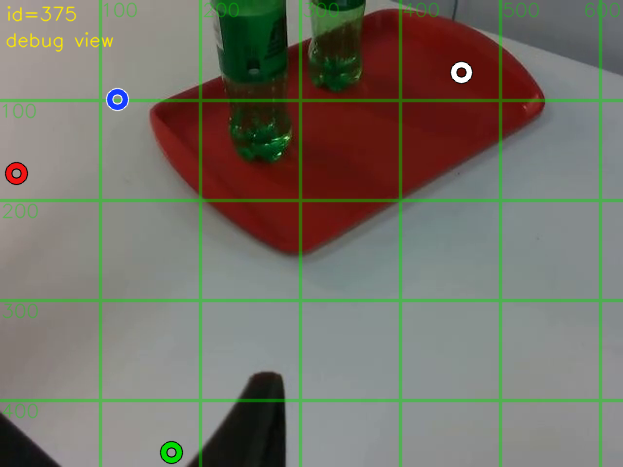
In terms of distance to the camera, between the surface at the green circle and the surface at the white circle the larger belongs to the surface at the white circle.
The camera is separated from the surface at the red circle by 58.3 centimetres.
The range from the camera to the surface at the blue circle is 65.9 centimetres.
